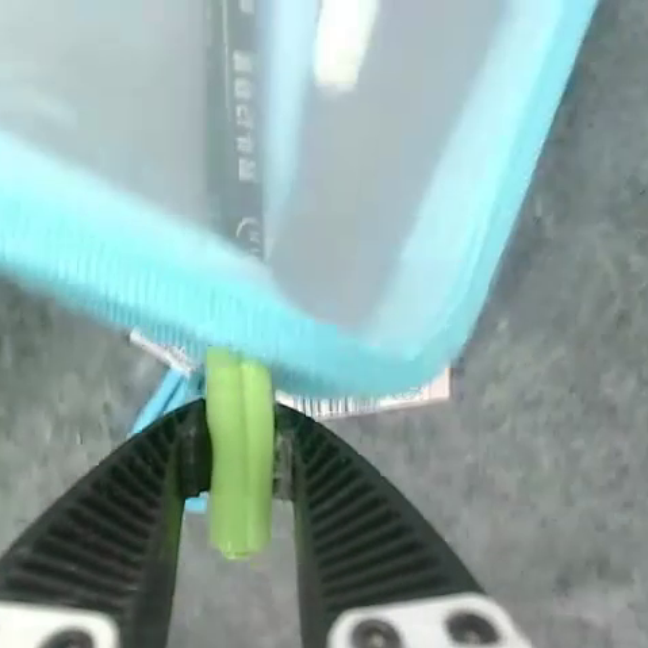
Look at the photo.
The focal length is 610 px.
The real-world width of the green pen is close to 1.2cm.
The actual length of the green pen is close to 4.2cm.
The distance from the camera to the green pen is 12.2cm.
